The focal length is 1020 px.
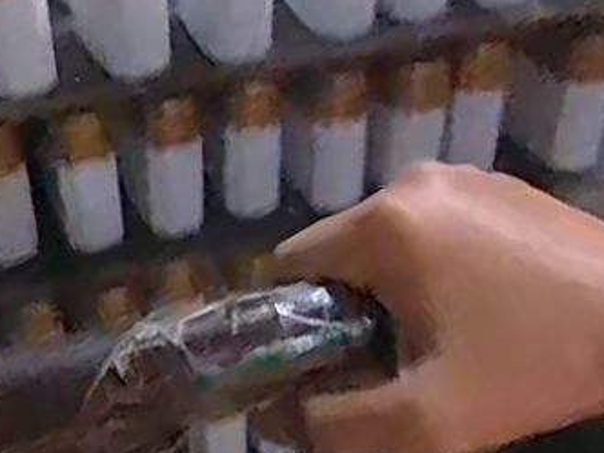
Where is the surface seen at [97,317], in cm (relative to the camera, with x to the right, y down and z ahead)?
(-19.0, 8.4, 92.9)

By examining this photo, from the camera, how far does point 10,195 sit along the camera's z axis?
83.5cm

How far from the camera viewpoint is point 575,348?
0.272 meters

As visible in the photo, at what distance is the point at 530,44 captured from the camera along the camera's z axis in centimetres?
92.3

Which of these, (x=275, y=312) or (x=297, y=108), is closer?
(x=275, y=312)

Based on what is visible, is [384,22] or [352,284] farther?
[384,22]

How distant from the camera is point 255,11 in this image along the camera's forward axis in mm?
786

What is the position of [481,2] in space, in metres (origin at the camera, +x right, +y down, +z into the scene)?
(0.142, -0.183, 0.893)

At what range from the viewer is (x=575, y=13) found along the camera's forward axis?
3.012ft

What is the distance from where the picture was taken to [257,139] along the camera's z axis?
0.880 m

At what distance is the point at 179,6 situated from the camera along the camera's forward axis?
818 millimetres

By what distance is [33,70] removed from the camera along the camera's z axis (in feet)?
2.430

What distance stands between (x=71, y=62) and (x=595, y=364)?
61.2 centimetres

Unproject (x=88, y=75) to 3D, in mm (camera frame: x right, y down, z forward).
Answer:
(-171, -121, 810)

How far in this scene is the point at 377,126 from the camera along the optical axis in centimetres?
91.6

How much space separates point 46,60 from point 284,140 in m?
0.231

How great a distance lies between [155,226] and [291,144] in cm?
13.9

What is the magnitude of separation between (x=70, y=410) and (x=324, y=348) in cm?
7.3

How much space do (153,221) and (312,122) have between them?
16.1 centimetres

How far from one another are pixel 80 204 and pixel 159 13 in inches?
7.86
